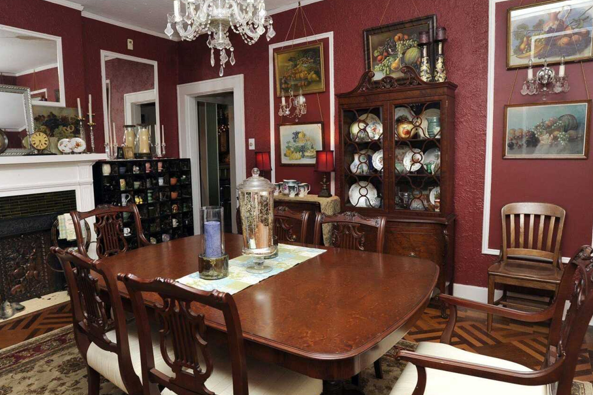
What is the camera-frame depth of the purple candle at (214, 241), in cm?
183.8
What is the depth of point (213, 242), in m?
1.843
